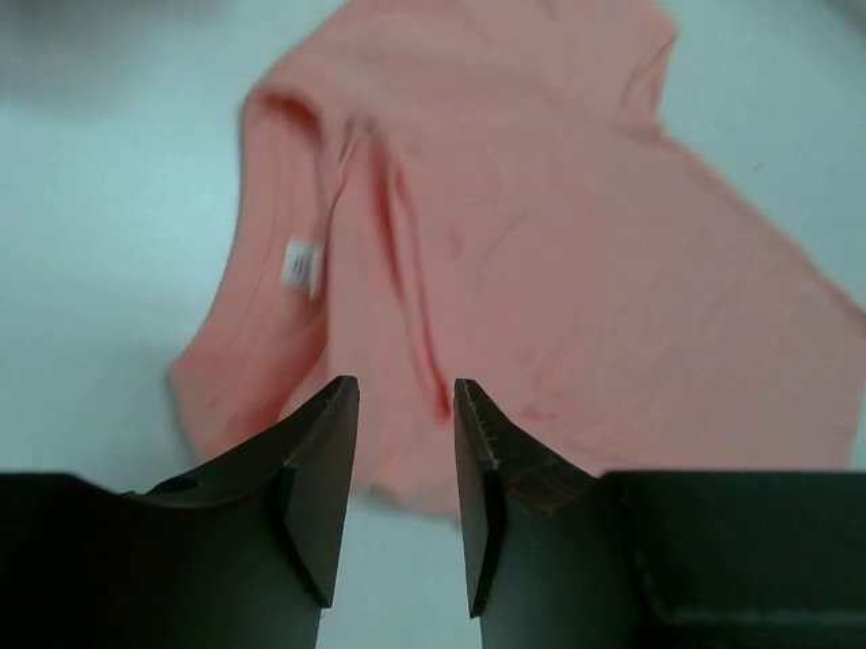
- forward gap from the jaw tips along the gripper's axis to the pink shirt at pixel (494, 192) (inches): 8.4
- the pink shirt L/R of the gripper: right
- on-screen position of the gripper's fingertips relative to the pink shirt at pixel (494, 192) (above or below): below
